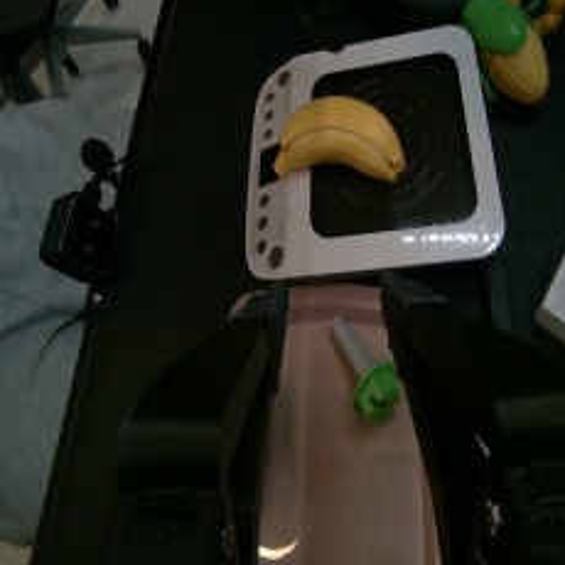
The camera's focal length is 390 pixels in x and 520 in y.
(1) Sweeping your gaze up the frame from its lower edge, which would you notice first, the banana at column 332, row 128 or the green screw at column 377, row 394?
[A] the green screw
[B] the banana
Solution: A
(2) After a pan to centre the green screw at column 377, row 394 that goes twice as far as needed, on which side of centre does the green screw at column 377, row 394 end up, right or left?
[A] right
[B] left
Solution: B
(3) Suppose a haze effect is added that grows stronger toward the bottom of the picture; which of the banana or the green screw at column 377, row 394 looks hazier?
[A] the green screw
[B] the banana
Solution: A
(4) Should someone behind the camera, looking the same way, grab the green screw at column 377, row 394 with their right or left hand if they want to reach across their body?
[A] right
[B] left
Solution: B
